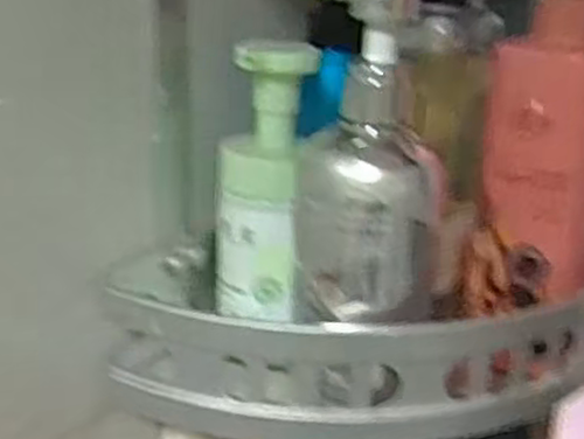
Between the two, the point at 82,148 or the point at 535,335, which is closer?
the point at 535,335

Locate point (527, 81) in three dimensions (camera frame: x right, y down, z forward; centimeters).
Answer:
(11.5, -6.7, 42.4)

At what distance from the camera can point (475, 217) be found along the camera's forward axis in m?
0.468

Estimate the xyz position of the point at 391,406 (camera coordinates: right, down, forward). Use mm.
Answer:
(48, 90, 411)

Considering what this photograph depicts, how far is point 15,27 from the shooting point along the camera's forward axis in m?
0.519

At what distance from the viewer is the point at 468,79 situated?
1.486 feet

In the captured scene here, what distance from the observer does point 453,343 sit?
0.402m

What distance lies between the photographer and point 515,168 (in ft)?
1.444

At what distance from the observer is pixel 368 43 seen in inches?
15.32

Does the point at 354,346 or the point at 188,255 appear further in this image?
the point at 188,255

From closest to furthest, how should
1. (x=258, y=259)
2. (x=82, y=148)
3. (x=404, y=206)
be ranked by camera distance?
(x=404, y=206), (x=258, y=259), (x=82, y=148)

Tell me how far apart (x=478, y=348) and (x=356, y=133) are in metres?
0.117

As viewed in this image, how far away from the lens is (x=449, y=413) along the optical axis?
1.361 feet

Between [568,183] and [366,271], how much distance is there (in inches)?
4.60

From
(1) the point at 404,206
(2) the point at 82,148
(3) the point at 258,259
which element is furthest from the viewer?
(2) the point at 82,148

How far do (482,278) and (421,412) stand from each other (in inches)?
3.74

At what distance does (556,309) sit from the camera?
430 millimetres

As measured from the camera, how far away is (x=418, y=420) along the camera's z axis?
0.412 metres

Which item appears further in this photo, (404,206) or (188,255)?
(188,255)

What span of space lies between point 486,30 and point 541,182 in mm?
91

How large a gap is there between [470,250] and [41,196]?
246 millimetres

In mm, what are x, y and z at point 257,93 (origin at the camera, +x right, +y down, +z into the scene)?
(-17, -64, 453)

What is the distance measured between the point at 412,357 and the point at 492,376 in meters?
0.045
